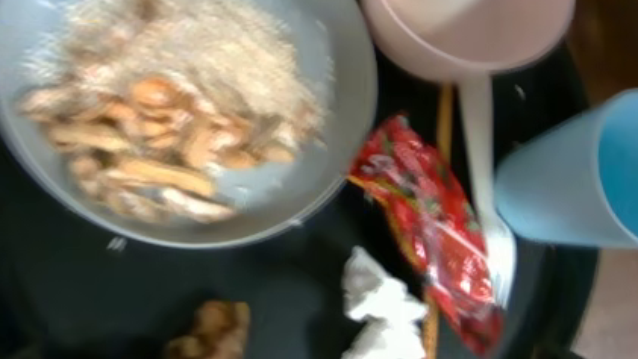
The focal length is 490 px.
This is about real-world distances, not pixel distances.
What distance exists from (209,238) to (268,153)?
5.2 cm

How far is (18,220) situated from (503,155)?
10.72 inches

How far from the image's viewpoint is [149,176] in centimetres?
22.1

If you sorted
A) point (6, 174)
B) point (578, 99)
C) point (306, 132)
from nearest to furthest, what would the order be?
point (6, 174)
point (306, 132)
point (578, 99)

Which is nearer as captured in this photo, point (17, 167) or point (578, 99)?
point (17, 167)

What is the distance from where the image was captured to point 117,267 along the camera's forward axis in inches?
8.74

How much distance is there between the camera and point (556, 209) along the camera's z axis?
256 mm

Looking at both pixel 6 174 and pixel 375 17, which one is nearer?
pixel 6 174

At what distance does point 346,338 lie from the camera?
0.257 m

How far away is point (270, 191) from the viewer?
0.250 m

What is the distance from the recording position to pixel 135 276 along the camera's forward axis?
224 millimetres

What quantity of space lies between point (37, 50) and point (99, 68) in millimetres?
29

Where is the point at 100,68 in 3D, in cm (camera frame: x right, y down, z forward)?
(-10.0, -5.1, 22.2)

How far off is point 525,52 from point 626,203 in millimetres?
100

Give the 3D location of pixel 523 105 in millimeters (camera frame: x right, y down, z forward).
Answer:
(133, -48, 329)

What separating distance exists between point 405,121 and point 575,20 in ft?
0.624

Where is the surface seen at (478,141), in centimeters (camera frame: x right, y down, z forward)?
(9.6, -2.3, 30.4)

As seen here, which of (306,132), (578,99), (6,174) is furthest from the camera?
(578,99)

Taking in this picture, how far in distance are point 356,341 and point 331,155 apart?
9.9cm

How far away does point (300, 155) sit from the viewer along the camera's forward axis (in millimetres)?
257

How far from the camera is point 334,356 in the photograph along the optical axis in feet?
0.828

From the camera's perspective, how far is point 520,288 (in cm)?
30.2

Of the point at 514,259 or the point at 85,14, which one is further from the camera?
the point at 514,259
